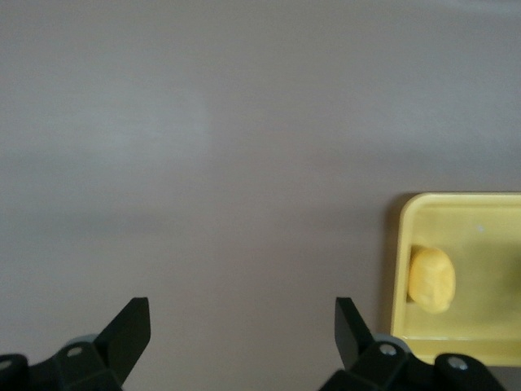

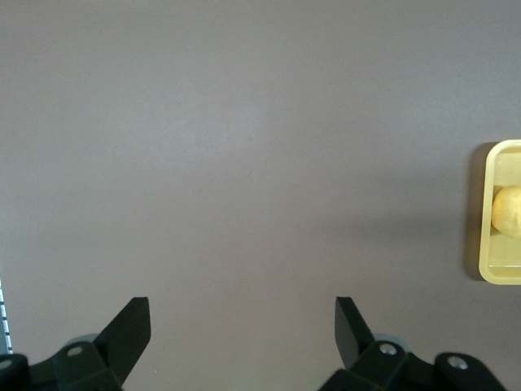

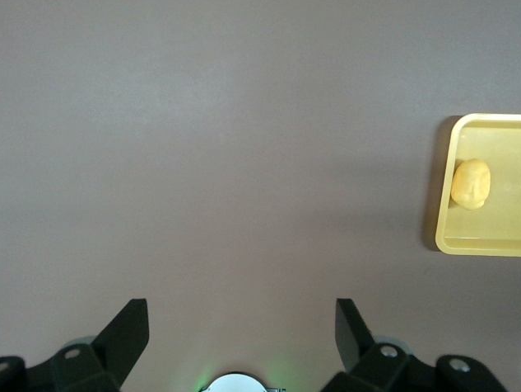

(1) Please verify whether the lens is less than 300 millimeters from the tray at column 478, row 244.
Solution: Nope
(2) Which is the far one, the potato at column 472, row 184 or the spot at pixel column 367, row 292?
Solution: The spot at pixel column 367, row 292
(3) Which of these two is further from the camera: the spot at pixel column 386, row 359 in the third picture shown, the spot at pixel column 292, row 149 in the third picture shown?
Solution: The spot at pixel column 292, row 149 in the third picture shown
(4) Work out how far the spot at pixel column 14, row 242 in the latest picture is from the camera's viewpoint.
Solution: 669 millimeters
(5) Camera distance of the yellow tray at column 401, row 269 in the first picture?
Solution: 461 millimeters
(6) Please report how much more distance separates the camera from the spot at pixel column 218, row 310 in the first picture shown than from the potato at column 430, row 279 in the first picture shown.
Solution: 73 millimeters
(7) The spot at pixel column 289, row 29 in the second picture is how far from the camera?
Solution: 573 millimeters
